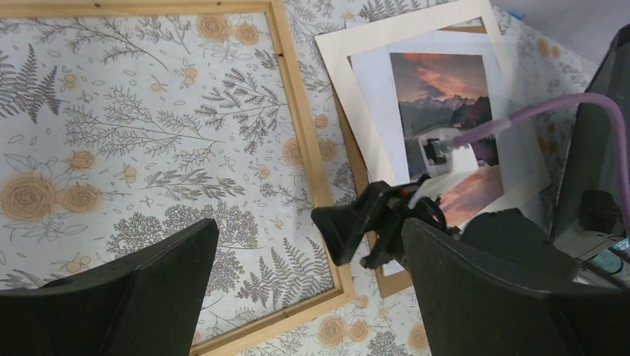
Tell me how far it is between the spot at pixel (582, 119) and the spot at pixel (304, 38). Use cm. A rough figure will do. ~52 centimetres.
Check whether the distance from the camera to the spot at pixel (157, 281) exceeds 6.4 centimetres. Yep.
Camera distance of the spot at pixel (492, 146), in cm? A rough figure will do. ~55 centimetres.
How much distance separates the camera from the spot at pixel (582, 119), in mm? ~562 millimetres.
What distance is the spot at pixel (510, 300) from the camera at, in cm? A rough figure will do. ~7 centimetres.
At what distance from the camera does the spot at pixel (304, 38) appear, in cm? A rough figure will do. ~43 centimetres.
